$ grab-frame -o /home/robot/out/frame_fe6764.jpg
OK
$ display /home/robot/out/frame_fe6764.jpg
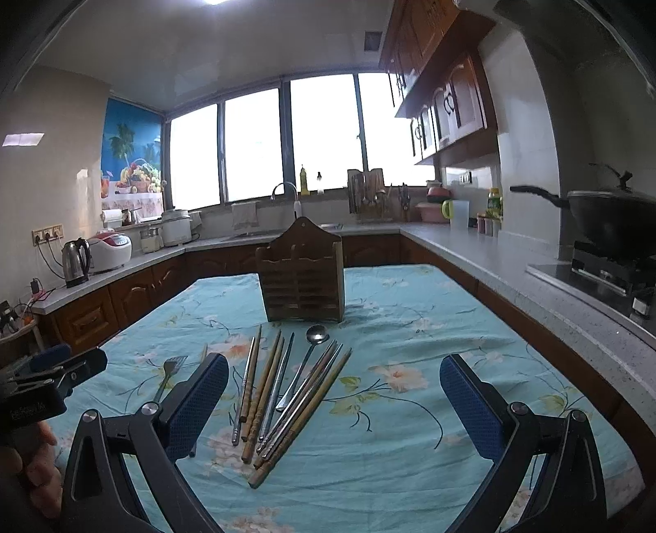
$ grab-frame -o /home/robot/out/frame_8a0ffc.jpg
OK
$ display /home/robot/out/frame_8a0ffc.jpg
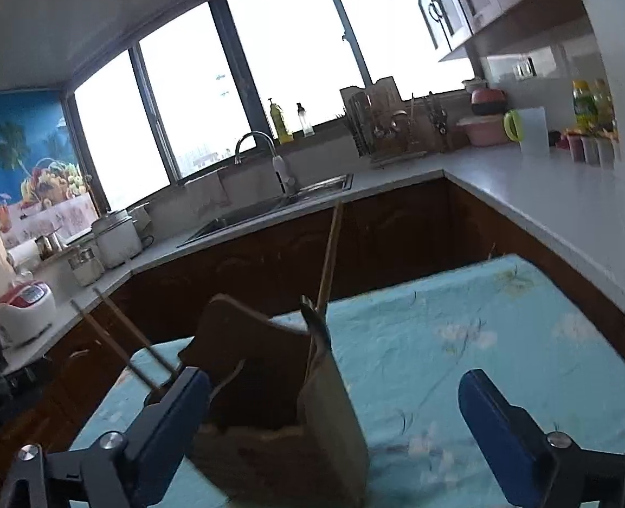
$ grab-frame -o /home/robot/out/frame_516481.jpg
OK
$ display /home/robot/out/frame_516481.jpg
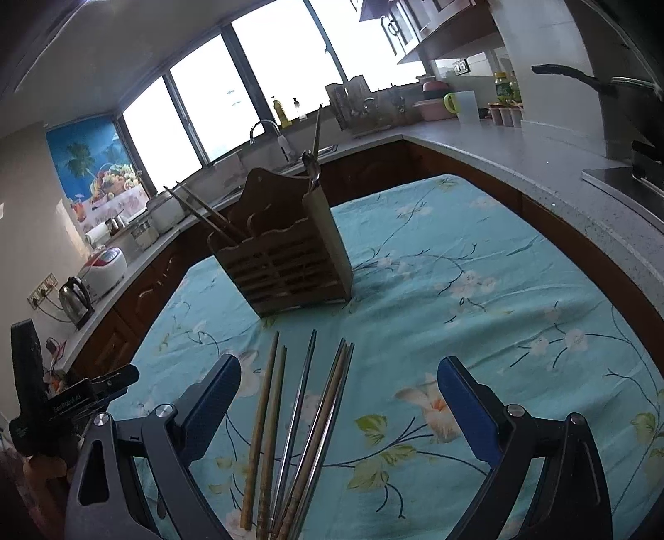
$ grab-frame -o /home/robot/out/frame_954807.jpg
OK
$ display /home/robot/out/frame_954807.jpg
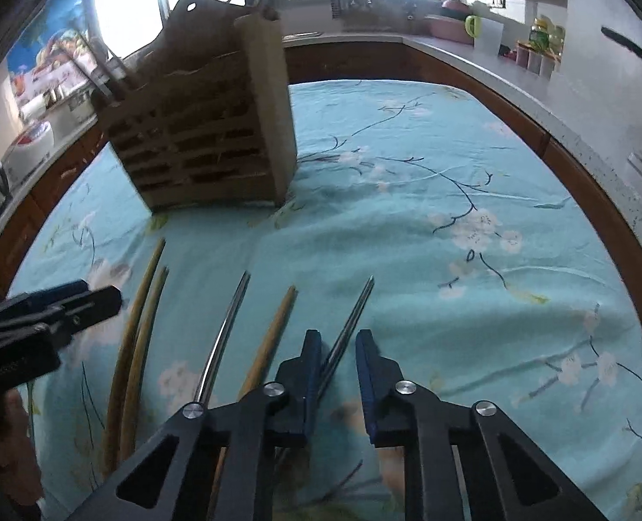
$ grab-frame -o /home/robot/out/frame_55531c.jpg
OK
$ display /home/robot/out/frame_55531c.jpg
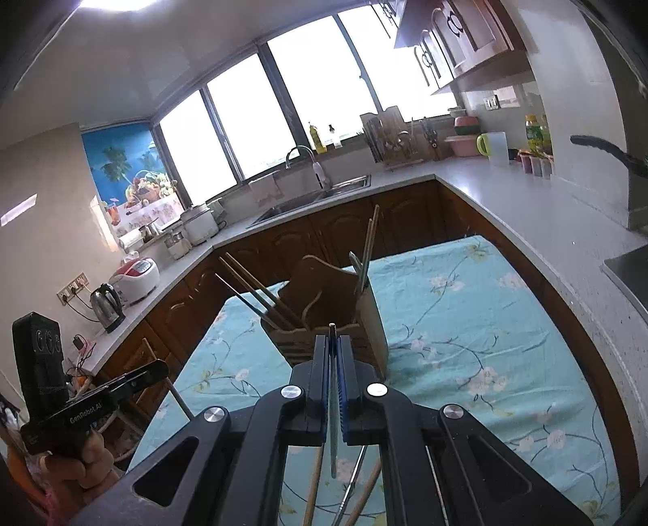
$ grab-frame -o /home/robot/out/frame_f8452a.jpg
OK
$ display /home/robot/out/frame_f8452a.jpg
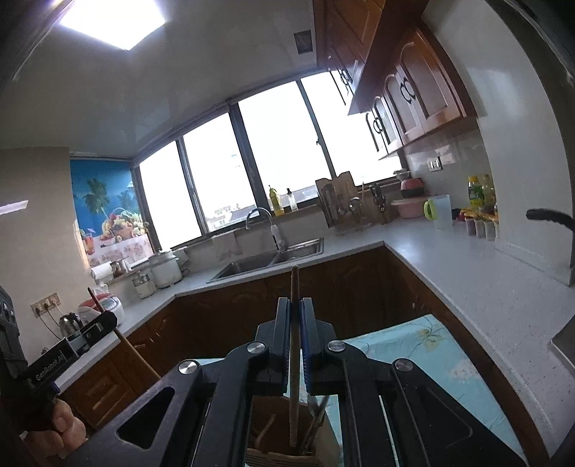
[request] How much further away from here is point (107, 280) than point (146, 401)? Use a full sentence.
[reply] The distance from the camera to point (107, 280) minus the distance to point (146, 401) comes out to 126.0 cm.
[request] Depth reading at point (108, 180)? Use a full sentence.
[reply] Relative to the camera, point (108, 180) sits at a depth of 158.5 cm.
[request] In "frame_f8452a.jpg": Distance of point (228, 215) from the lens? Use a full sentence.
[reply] In camera coordinates, point (228, 215) has a depth of 201.2 cm.
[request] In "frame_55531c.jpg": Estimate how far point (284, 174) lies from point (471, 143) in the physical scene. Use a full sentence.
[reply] The 3D distance between point (471, 143) and point (284, 174) comes to 134.3 cm.
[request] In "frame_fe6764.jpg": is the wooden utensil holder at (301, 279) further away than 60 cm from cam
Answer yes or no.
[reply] No
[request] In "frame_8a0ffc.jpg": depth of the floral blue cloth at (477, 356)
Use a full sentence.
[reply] The camera's distance to the floral blue cloth at (477, 356) comes out to 32.8 cm.
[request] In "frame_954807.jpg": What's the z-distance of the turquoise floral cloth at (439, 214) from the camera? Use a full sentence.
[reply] The turquoise floral cloth at (439, 214) lies at roughly 17.1 cm from the camera.
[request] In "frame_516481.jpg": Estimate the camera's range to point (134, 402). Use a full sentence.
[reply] Point (134, 402) is at a depth of 29.4 cm.
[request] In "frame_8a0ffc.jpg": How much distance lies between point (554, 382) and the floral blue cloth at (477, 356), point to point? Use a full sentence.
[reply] The vector from point (554, 382) to the floral blue cloth at (477, 356) has a length of 9.8 cm.
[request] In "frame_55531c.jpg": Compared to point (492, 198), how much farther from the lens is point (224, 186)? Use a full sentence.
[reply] The distance from the camera to point (224, 186) exceeds that to point (492, 198) by 146.6 cm.
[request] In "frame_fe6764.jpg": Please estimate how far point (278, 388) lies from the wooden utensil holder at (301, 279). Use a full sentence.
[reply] The Euclidean distance from point (278, 388) to the wooden utensil holder at (301, 279) measures 20.3 cm.
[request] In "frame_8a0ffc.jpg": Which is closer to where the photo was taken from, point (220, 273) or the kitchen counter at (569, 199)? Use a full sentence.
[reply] In the comparison between point (220, 273) and the kitchen counter at (569, 199), the closer to the camera is the kitchen counter at (569, 199).
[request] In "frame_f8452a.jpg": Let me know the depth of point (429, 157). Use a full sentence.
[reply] Along the camera's viewing axis, point (429, 157) is 121.9 cm out.
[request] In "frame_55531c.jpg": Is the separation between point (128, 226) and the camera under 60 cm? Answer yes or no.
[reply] No
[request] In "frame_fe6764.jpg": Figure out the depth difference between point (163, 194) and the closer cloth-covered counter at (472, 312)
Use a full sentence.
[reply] The difference in camera distance, point (163, 194) minus the cloth-covered counter at (472, 312), is 164.2 cm.
